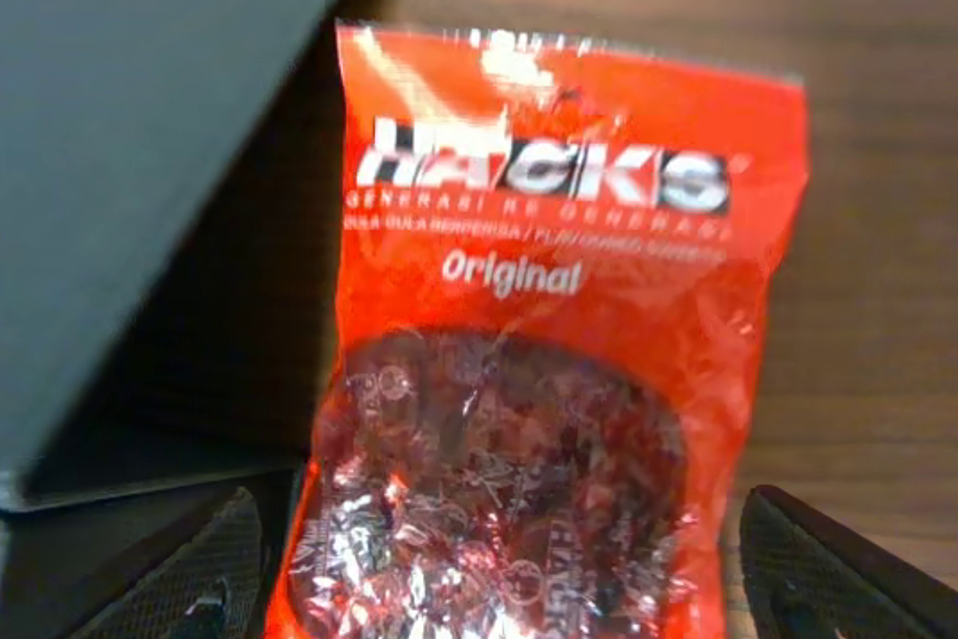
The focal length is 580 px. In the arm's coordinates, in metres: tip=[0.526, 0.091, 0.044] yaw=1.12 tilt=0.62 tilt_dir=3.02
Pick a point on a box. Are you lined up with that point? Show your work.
Box: pixel (85, 214)
Going straight down, the gripper lands at: (515, 512)
Error right in the image ≈ -0.077 m
Error up in the image ≈ 0.056 m
Image right, in the arm's axes = (cos(yaw), sin(yaw)) = (cos(1.12), sin(1.12)) = (0.436, 0.900)
Image up, in the arm's axes = (-sin(yaw), cos(yaw)) = (-0.900, 0.436)
Move = error right × image right + error up × image up = -0.077 × (0.436, 0.900) + 0.056 × (-0.900, 0.436) = (-0.084, -0.045) m
Goal = tip + move = (0.526, 0.091) + (-0.084, -0.045) = (0.442, 0.046) m
Length of the move = √((-0.084)² + (-0.045)²) = 0.095 m
Lined up (within 0.02 m)? 0.095 ≥ 0.02, so no
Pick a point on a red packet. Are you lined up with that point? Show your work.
Red packet: pixel (540, 341)
Going straight down, the gripper lands at: (515, 512)
Error right in the image ≈ 0.004 m
Error up in the image ≈ 0.034 m
Image right, in the arm's axes = (cos(yaw), sin(yaw)) = (cos(1.12), sin(1.12)) = (0.436, 0.900)
Image up, in the arm's axes = (-sin(yaw), cos(yaw)) = (-0.900, 0.436)
Move = error right × image right + error up × image up = 0.004 × (0.436, 0.900) + 0.034 × (-0.900, 0.436) = (-0.029, 0.018) m
Goal = tip + move = (0.526, 0.091) + (-0.029, 0.018) = (0.497, 0.109) m
Length of the move = √((-0.029)² + 0.018²) = 0.034 m
Lined up (within 0.02 m)? 0.034 ≥ 0.02, so no
